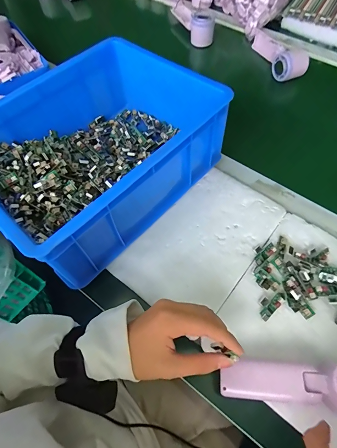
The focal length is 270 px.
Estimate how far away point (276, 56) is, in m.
0.60
